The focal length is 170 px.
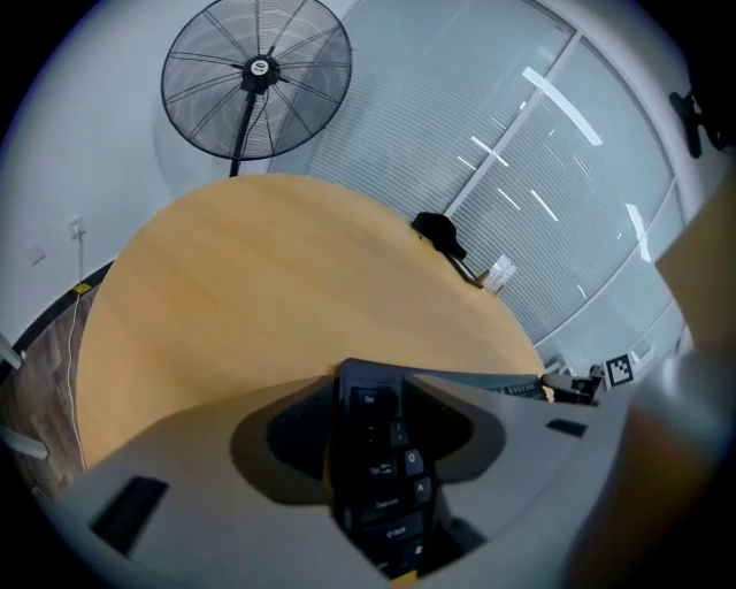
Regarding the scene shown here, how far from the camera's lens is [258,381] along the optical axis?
0.089 m

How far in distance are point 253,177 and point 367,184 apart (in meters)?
0.663

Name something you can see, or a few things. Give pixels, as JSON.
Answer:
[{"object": "black keyboard", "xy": [385, 476]}, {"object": "standing fan", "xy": [255, 75]}]

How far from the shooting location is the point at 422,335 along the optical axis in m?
0.198

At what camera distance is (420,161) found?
26.68 inches

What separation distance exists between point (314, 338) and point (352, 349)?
0.031 m

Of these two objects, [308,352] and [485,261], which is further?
[485,261]

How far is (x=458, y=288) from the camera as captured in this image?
0.408 metres

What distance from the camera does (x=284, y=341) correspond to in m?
0.115

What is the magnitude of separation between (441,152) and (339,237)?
0.763m

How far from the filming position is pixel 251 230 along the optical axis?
17.3 centimetres

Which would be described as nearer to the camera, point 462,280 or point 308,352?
point 308,352

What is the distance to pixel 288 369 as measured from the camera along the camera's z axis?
0.334 ft

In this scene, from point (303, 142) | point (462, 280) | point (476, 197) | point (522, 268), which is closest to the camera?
point (462, 280)

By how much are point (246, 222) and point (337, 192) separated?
1.135 feet

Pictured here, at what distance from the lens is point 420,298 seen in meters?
0.261

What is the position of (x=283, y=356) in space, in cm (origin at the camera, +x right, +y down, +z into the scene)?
(-5.9, 4.2, 10.7)

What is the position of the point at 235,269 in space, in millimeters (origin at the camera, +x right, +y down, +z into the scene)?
(-119, -22, 130)
